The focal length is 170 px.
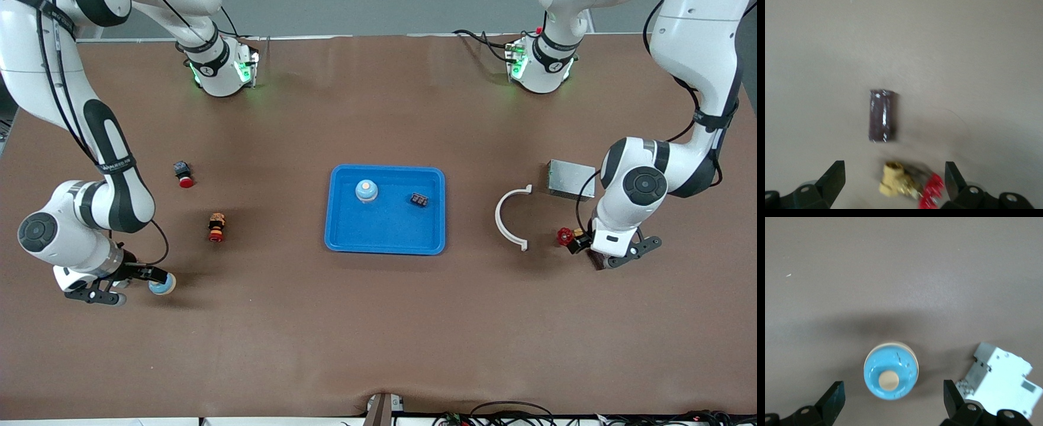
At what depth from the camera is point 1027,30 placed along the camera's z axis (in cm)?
19.0

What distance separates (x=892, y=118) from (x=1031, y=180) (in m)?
0.178

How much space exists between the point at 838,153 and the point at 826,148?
0.065 ft

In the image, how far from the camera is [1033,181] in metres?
0.191

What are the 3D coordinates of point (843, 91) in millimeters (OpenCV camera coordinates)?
(-84, -18, 238)

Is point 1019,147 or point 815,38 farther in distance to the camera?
point 815,38

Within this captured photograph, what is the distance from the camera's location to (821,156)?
24.6 cm

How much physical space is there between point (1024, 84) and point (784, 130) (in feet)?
1.093

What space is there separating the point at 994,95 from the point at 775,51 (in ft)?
1.032

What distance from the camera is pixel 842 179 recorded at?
0.147 metres

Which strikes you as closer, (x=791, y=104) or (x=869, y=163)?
(x=869, y=163)

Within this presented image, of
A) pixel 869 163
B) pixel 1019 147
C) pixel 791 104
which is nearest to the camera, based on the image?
pixel 1019 147

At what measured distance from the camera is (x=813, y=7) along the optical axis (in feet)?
0.802

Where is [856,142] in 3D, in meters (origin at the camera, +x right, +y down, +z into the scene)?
(-0.066, 0.052, 0.235)

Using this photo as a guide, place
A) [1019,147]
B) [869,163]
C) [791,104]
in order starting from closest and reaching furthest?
[1019,147] < [869,163] < [791,104]

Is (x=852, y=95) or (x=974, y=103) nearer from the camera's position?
(x=974, y=103)

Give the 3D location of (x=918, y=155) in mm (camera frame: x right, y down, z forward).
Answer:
(18, 65, 218)

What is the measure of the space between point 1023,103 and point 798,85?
0.300 m

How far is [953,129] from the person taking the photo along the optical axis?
8.20 inches

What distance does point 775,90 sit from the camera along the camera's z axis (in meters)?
0.260

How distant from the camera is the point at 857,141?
0.770ft

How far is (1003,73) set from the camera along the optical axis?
0.196m

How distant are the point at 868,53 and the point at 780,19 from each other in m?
0.152
